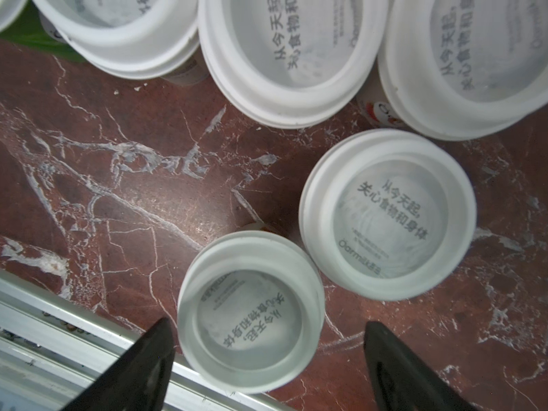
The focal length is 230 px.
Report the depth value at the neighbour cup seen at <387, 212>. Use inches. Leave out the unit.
4.2
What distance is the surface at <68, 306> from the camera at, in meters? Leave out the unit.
0.187
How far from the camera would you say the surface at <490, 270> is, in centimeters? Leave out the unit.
18.7
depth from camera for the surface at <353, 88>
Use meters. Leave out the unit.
0.093
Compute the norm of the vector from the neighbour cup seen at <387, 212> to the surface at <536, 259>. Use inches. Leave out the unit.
6.9
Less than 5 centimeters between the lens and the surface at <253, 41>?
no
